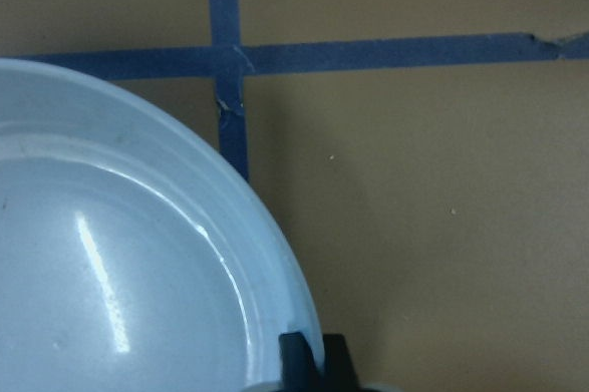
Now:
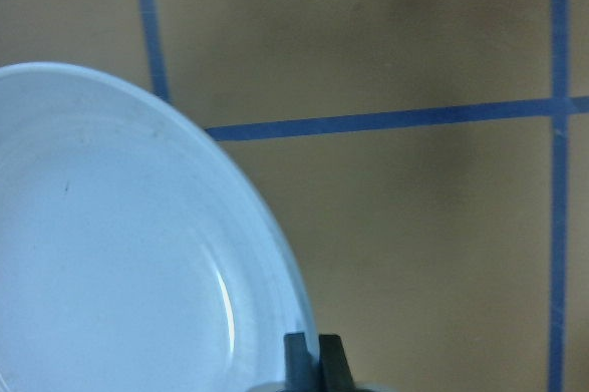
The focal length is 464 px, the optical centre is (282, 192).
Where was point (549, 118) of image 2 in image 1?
[212, 81]
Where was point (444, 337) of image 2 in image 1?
out of view
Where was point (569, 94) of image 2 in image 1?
[241, 41]
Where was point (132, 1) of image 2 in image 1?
out of view
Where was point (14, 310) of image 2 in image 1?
out of view
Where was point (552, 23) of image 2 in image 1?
out of view
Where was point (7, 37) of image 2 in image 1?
out of view
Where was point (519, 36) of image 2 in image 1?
out of view
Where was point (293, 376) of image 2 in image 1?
on the gripper
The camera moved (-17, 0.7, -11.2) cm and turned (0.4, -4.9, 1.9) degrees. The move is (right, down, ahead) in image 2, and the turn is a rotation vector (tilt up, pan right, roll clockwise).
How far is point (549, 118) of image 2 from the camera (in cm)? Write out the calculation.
Match in image 1: (212, 81)
Lens distortion: small
Without the rotation = (212, 81) rotated by (-0.4, 4.9, -1.9) degrees = (249, 87)
Shift in x = 249 - 549 = -300 px
Pixels from centre = 249 - 282 = -33 px
Depth = (focal length × move right - pixels from centre × move ahead) / shift = (464 × (-17) - (-33) × (-11.2)) / (-300) = (-7888 - 369.6) / (-300) = -8257.6 / (-300) = 27.5 cm
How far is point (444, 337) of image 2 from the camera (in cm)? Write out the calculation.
Match in image 1: out of view, so can't triangulate
Depth ≈ 30.2 cm
